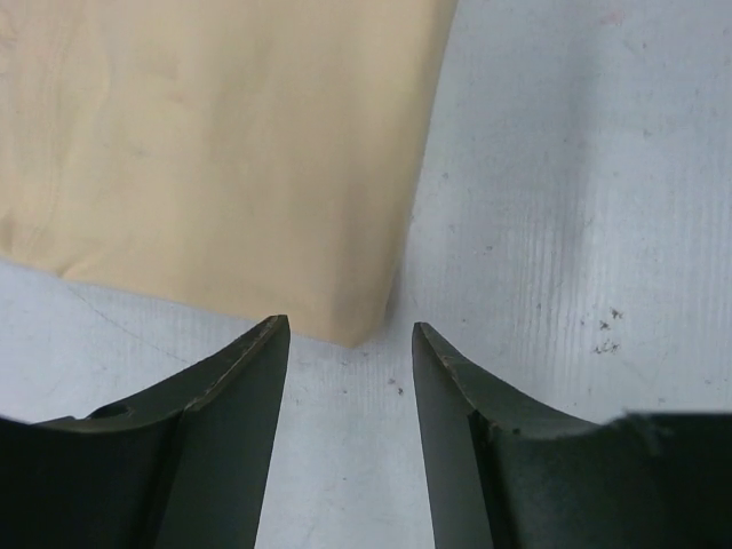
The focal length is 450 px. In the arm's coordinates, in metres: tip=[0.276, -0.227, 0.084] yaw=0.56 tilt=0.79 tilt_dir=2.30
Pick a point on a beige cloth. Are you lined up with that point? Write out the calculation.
Beige cloth: at (214, 154)
Where the gripper would land if it went straight down: (381, 298)
Gap right in the picture: about -0.085 m
Gap up in the picture: about 0.071 m
Picture right, in the arm's axes = (cos(yaw), sin(yaw)) = (cos(0.56), sin(0.56)) = (0.847, 0.531)
Picture up, in the arm's axes = (-sin(yaw), cos(yaw)) = (-0.531, 0.847)
Move = gap right * picture right + gap up * picture up = -0.085 * (0.847, 0.531) + 0.071 * (-0.531, 0.847) = (-0.110, 0.015) m
Target = tip + move = (0.276, -0.227) + (-0.110, 0.015) = (0.166, -0.212) m
Distance to move = sqrt((-0.110)^2 + 0.015^2) = 0.111 m
Lined up (within 0.02 m)? 0.111 >= 0.02, so no
